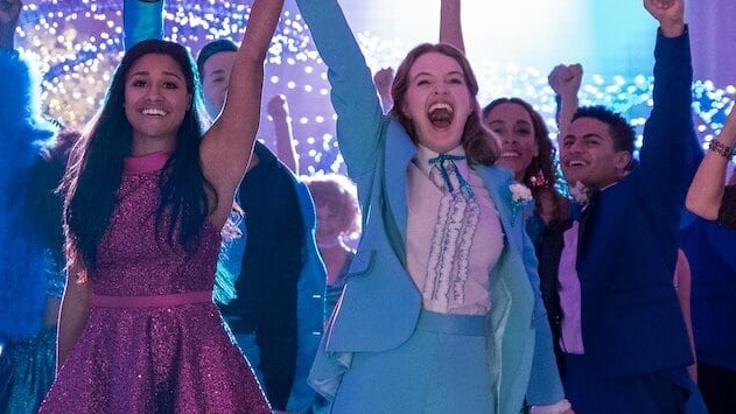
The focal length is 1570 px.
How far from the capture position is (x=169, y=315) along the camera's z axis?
365cm

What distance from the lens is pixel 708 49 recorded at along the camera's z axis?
9.31 metres

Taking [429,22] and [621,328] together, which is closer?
[621,328]

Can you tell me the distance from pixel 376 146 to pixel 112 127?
2.16 feet

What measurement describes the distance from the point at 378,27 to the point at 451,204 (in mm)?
5859

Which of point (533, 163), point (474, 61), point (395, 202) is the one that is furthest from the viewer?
point (474, 61)

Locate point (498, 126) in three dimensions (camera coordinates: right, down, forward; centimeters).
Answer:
(38, -24, 468)

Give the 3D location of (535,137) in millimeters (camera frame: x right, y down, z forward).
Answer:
(491, -204, 4650)

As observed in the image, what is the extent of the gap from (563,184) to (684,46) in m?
0.87

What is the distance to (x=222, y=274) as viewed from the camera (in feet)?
13.7

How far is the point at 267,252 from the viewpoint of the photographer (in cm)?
477

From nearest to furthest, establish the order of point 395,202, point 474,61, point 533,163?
point 395,202 → point 533,163 → point 474,61

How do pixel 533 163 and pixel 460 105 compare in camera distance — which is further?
pixel 533 163

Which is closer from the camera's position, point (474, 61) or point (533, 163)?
point (533, 163)

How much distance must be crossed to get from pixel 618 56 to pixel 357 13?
5.09 ft

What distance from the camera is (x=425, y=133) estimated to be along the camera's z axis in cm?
375

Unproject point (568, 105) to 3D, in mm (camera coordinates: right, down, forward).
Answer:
(645, -326, 5123)

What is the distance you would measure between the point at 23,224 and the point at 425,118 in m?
1.53

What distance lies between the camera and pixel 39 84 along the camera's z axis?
4879 mm

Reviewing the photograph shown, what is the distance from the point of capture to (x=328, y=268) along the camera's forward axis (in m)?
6.79

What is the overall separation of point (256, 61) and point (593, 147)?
1215 mm

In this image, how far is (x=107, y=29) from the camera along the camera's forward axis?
9.00m

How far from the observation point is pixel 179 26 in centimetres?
859
